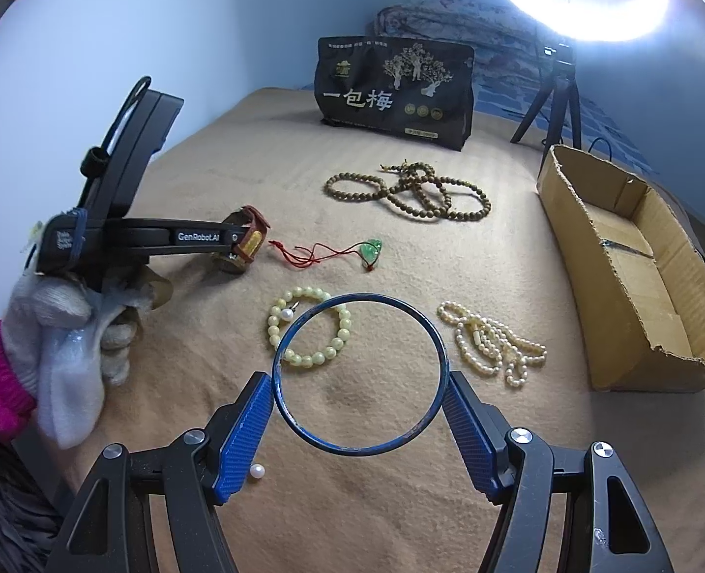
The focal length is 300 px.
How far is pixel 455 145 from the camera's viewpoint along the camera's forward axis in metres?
0.36

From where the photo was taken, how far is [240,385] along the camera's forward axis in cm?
17.6

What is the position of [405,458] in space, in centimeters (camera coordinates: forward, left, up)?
(14.2, -2.8, -9.2)

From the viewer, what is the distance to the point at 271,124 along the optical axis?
0.45 meters

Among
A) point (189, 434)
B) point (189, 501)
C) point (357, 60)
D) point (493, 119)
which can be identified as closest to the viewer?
point (189, 501)

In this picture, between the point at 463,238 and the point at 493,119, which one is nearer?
the point at 463,238

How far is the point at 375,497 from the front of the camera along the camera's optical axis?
0.427 feet

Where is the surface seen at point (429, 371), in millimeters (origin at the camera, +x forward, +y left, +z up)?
(175, -47, -51)

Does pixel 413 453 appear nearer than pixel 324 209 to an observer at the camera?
Yes

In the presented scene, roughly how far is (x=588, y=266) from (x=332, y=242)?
0.20 meters

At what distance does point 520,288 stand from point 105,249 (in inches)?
10.71

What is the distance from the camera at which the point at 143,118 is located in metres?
0.12

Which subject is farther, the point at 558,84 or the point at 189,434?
the point at 558,84

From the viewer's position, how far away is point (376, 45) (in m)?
0.32

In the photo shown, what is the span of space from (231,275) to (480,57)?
112.6 centimetres

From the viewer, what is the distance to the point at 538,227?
10.03 inches

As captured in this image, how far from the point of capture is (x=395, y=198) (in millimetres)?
271

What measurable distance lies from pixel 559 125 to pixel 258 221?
0.38m

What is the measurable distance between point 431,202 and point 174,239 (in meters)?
0.23

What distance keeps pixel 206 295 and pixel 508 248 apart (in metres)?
0.26

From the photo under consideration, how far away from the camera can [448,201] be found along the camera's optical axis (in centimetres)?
26.8

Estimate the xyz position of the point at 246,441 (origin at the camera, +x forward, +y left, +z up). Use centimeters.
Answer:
(7.9, 3.2, -4.7)

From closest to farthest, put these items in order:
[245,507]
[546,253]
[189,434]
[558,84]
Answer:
[189,434]
[245,507]
[546,253]
[558,84]
